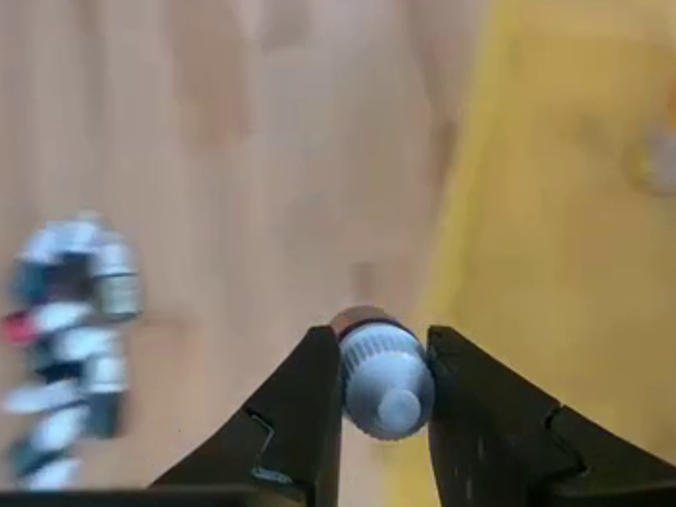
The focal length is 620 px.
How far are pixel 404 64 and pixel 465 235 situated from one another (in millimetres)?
99

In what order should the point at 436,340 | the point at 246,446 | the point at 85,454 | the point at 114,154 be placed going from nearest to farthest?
the point at 246,446 < the point at 436,340 < the point at 85,454 < the point at 114,154

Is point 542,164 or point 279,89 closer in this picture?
point 542,164

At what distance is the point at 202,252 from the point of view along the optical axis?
336 mm

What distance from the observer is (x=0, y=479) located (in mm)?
336

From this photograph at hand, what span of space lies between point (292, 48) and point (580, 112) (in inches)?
6.20

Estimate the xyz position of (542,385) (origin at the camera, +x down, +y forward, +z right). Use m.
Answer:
(0.061, 0.288, 0.095)

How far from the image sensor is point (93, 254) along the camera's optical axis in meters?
0.339

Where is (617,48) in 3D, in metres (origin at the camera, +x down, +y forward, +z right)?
(-0.102, 0.310, 0.140)

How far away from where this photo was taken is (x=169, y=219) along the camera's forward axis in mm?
344

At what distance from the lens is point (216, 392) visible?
32.0 cm

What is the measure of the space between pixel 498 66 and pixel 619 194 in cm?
8.7

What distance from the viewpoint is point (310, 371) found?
0.284 feet

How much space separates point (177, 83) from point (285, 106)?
2.70 inches

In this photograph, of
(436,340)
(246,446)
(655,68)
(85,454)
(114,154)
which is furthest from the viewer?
(114,154)

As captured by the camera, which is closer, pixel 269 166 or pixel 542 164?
pixel 542 164

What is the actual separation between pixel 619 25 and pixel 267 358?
24.2 centimetres

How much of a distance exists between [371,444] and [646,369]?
0.130 metres

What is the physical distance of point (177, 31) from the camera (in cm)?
36.7

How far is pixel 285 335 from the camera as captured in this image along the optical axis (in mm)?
318

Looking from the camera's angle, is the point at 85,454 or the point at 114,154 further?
the point at 114,154

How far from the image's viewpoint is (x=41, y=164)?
37.0 centimetres

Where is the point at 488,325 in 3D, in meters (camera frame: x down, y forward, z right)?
(0.034, 0.298, 0.072)
